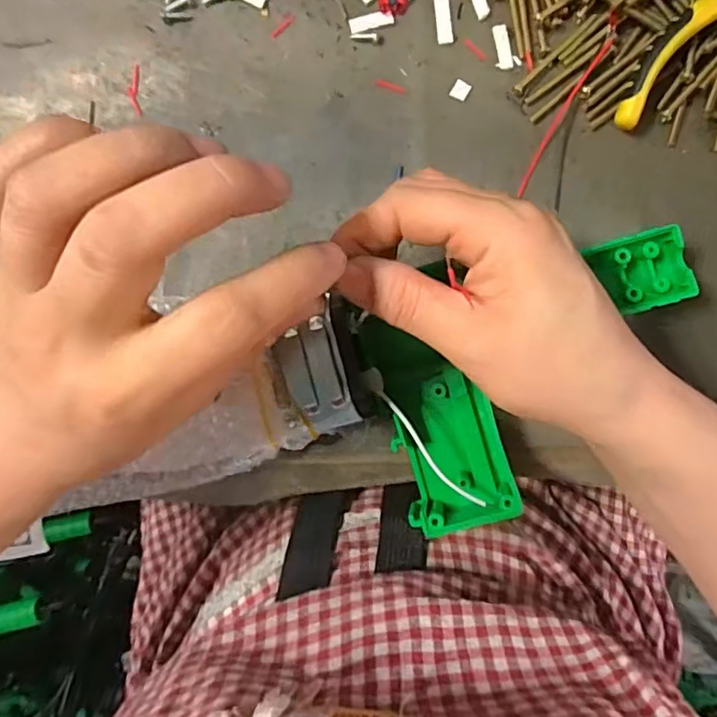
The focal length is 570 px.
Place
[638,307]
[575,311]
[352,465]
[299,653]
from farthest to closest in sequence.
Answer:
[352,465] → [299,653] → [638,307] → [575,311]

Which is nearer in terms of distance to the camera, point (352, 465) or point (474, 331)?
point (474, 331)

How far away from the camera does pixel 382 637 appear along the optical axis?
0.850ft

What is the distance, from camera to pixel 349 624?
0.27 meters

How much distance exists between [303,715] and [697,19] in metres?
0.32

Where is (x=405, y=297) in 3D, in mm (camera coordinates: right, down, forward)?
(16, -20, 184)

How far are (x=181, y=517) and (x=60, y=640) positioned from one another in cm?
58.2

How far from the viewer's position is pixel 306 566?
318mm

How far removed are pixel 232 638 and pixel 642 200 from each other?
286mm

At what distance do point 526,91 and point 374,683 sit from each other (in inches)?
10.84

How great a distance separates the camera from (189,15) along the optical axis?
0.27 m

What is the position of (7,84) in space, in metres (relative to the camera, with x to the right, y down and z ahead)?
(-0.169, -0.134, 0.283)

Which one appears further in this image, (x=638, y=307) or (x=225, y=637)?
(x=225, y=637)

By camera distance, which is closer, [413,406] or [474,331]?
[474,331]

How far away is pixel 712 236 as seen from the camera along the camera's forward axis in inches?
10.53

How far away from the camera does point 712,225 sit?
0.27 m

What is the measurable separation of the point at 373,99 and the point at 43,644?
0.90 meters

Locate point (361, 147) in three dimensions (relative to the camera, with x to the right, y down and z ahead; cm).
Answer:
(0.2, -10.5, 27.4)

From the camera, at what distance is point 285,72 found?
0.27 metres

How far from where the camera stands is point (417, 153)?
27.2 centimetres

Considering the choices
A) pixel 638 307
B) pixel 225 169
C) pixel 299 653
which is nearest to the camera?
pixel 225 169

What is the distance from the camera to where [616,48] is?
0.858 feet

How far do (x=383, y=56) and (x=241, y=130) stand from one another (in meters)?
0.08
